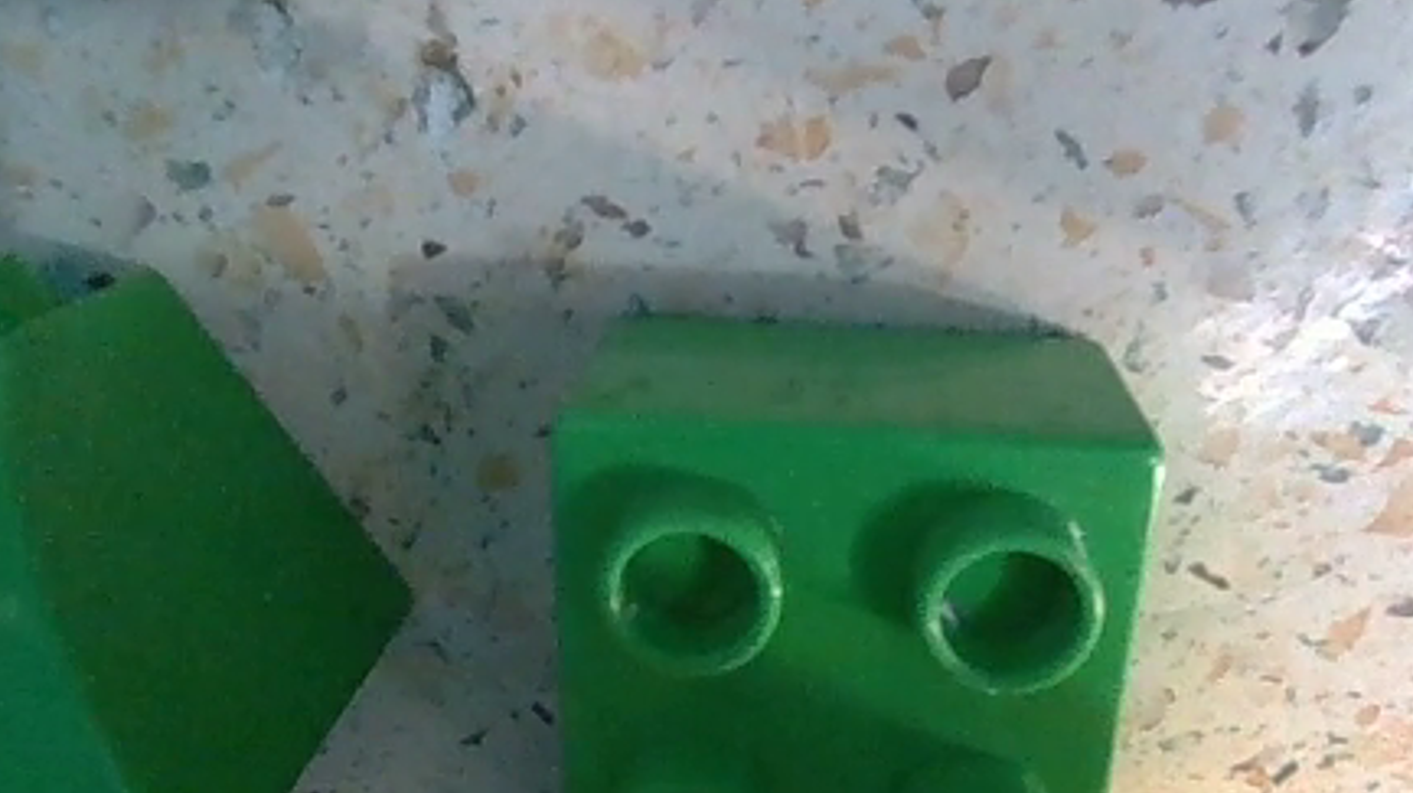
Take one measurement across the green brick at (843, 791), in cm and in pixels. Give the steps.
Real span ≈ 3.0 cm
Endpoints: (569, 791), (1104, 791)
Span in pixels = 1104 - 569 = 535 px
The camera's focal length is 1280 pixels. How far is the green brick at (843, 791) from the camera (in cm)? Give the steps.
Distance from the camera = focal length · real span / span in pixels = 1280 · 3.0 / 535 = 7.2 cm
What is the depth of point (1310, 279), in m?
0.079
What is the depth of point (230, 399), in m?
0.082
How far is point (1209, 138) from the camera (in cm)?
7.6
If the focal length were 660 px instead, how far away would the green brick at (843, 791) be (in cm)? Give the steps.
Distance from the camera = focal length · real span / span in pixels = 660 · 3.0 / 535 = 3.7 cm
